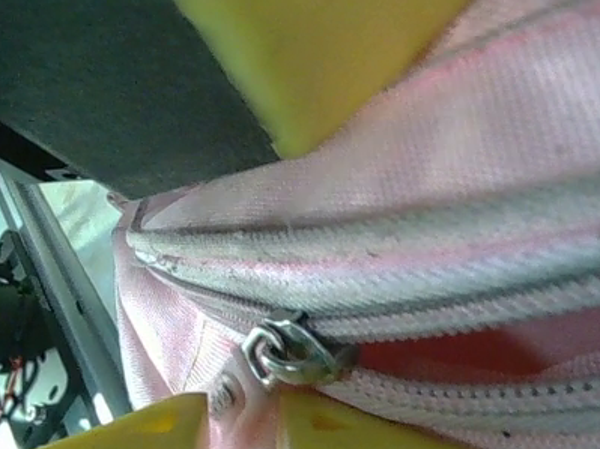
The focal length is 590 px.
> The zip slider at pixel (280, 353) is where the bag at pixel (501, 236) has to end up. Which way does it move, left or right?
left
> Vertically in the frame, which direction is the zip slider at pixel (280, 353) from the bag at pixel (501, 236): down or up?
down
